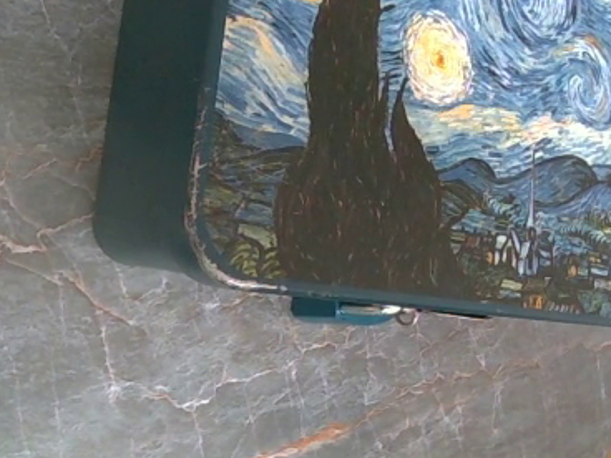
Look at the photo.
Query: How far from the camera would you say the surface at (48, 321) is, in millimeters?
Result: The surface at (48, 321) sits about 180 millimeters away.
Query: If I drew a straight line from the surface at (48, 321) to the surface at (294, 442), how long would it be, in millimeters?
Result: approx 96 millimeters
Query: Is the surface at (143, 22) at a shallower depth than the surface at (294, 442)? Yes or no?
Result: Yes.
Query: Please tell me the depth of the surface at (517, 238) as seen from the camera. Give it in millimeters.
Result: The surface at (517, 238) sits about 178 millimeters away.
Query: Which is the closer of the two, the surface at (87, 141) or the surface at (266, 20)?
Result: I'd say the surface at (266, 20).
